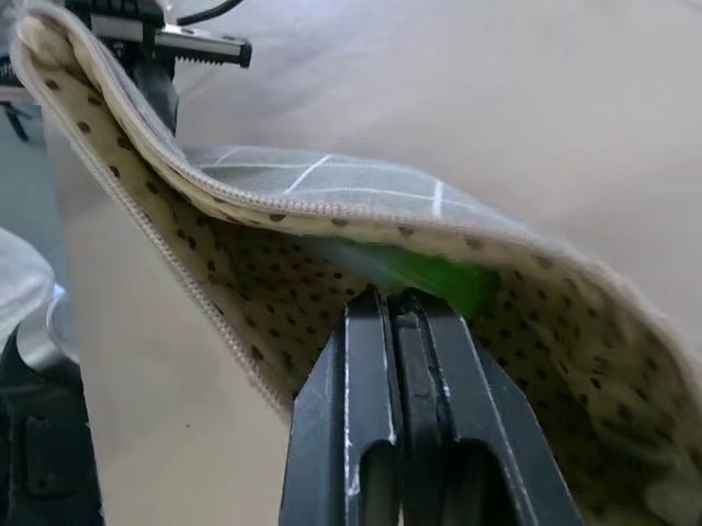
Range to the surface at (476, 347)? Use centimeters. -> Its depth is about 6.9 cm.
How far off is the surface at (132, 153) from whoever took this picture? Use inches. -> About 4.3 in.
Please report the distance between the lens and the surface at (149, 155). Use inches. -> Roughly 4.1 in from the viewpoint.
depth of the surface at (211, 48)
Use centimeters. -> 20.7 cm, roughly.
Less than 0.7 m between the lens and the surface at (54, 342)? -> yes
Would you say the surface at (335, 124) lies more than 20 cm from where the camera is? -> yes
